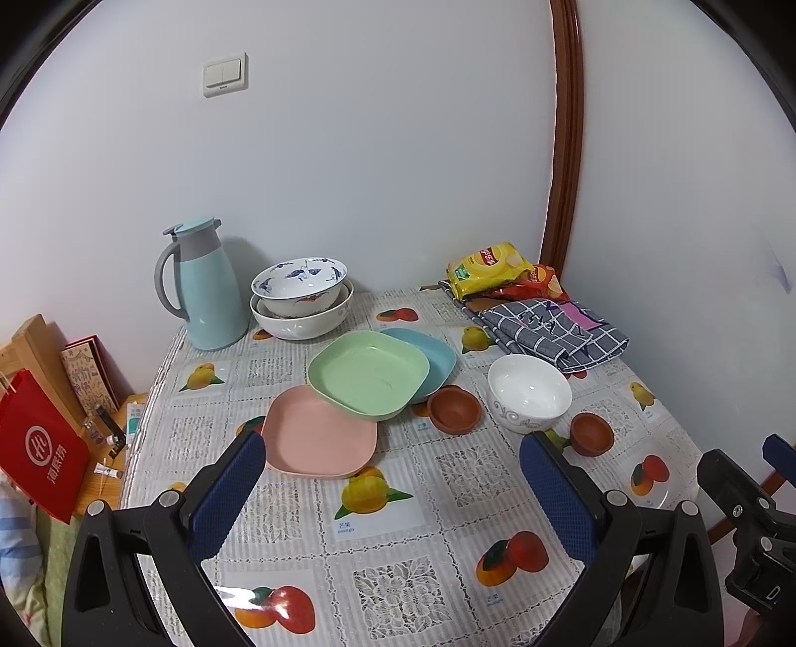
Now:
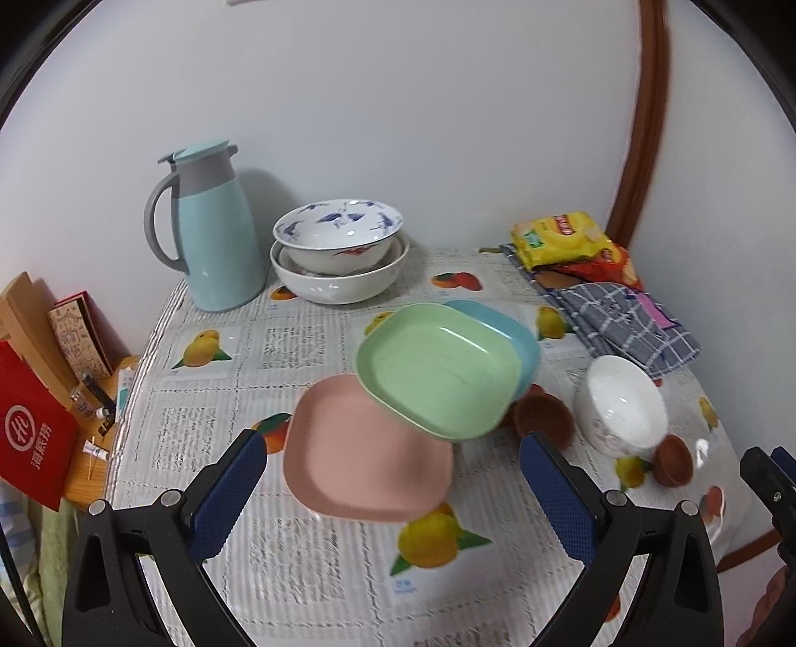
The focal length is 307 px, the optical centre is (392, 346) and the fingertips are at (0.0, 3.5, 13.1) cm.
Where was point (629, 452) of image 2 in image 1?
[530, 425]
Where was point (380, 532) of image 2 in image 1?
[329, 488]
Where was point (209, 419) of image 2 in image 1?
[209, 423]
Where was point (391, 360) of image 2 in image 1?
[335, 373]
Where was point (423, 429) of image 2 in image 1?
[357, 414]
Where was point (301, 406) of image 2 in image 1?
[273, 408]
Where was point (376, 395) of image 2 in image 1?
[325, 395]
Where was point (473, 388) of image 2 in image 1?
[392, 386]
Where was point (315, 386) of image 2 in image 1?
[282, 394]
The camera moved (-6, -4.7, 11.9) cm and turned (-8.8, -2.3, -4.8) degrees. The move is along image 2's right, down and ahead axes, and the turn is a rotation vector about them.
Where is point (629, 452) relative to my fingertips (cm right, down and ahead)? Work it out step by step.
In image 1: (530, 425)
Lens distortion: too large to triangulate
Depth by eye ≈ 22.3 cm
Right of the camera ≈ 23.6 cm
Down from the camera ≈ 10.6 cm
From the fingertips = (right, down, depth) − fingertips = (23.6, 10.6, 22.3) − (0.0, 3.5, 13.1) = (23.6, 7.1, 9.2) cm
Would the fingertips close on that exact spot? no
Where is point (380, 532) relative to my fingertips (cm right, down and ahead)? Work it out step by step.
In image 1: (329, 488)
Lens distortion: too large to triangulate
Depth by eye ≈ 21.9 cm
Right of the camera ≈ -1.0 cm
Down from the camera ≈ 15.3 cm
From the fingertips = (right, down, depth) − fingertips = (-1.0, 15.3, 21.9) − (0.0, 3.5, 13.1) = (-1.0, 11.8, 8.8) cm
Would the fingertips close on that exact spot? no
